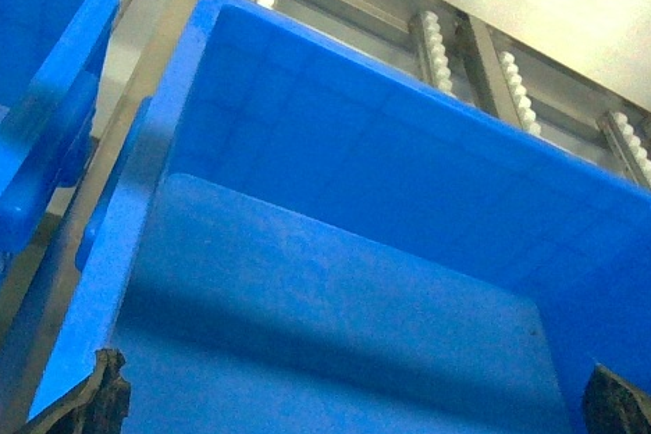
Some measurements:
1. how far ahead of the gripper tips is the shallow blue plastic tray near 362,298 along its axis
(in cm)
The shallow blue plastic tray near 362,298: 32.5 centimeters.
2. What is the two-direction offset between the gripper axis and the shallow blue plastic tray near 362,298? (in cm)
Move 3.6 centimeters right and 20.1 centimeters down.
